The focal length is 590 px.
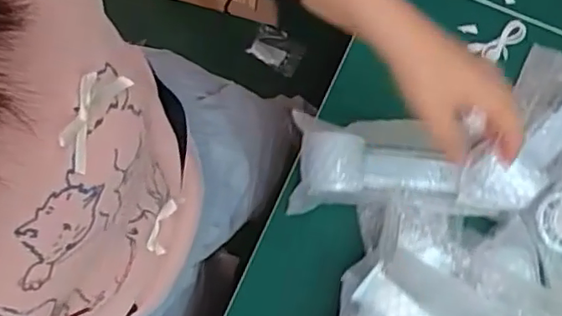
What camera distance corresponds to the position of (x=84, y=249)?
288mm

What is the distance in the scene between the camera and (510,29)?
615 mm

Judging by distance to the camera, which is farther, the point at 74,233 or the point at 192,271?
the point at 192,271

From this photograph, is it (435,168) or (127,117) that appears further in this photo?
(435,168)

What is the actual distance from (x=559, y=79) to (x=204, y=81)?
0.363m

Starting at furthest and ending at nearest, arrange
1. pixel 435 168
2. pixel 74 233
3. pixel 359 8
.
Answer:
pixel 435 168 > pixel 359 8 > pixel 74 233

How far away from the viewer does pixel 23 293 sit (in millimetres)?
267

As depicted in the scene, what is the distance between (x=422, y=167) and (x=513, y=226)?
0.101 meters

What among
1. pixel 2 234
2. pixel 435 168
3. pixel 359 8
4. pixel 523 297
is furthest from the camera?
pixel 435 168

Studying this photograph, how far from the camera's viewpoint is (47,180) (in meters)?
0.252

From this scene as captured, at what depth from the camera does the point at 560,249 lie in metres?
0.528

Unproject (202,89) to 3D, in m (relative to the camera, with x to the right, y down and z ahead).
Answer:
(-0.072, -0.065, 0.550)

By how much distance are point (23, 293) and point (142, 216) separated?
0.363 feet

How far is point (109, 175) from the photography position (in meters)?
0.281

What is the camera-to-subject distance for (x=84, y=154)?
261mm

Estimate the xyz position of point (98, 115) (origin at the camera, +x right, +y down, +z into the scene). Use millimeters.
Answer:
(-79, -19, 264)

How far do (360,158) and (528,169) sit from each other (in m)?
0.161

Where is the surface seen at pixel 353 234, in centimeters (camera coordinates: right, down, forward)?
(7.4, 7.5, 59.5)

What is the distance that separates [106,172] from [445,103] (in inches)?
8.81

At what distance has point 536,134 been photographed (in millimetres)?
560

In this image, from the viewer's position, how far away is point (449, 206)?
1.832 feet

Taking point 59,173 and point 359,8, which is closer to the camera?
point 59,173

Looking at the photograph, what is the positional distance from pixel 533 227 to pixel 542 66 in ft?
0.577
